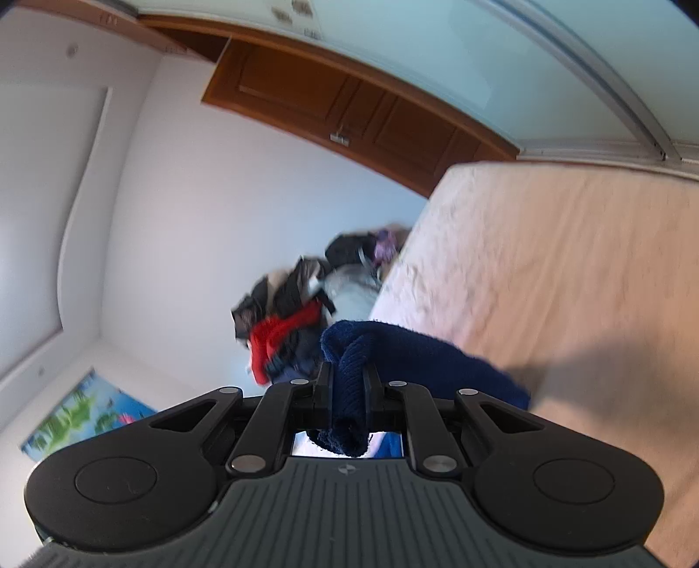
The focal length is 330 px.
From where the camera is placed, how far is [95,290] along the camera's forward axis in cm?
261.4

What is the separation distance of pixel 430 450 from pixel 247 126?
258.1 centimetres

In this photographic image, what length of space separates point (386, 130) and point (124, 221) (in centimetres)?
241.6

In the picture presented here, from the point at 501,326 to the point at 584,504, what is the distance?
0.252 m

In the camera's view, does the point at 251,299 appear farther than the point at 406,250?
Yes

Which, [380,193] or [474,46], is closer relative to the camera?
[474,46]

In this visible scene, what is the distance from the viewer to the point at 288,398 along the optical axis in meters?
0.087

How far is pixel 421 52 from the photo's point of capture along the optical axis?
743 millimetres

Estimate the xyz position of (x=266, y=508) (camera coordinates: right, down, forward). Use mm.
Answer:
(-13, 36, 44)

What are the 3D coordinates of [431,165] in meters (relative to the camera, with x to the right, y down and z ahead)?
(0.615, -0.908, 2.150)

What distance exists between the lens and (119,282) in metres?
2.673

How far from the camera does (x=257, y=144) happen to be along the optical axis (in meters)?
2.208

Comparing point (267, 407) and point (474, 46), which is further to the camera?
point (474, 46)

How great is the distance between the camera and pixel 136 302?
273.4 cm

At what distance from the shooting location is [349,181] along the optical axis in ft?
7.482

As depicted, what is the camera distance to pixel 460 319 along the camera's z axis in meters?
0.350

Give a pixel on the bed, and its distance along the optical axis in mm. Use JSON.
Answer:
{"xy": [568, 271], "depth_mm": 205}

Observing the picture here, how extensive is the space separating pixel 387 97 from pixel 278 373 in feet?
6.640
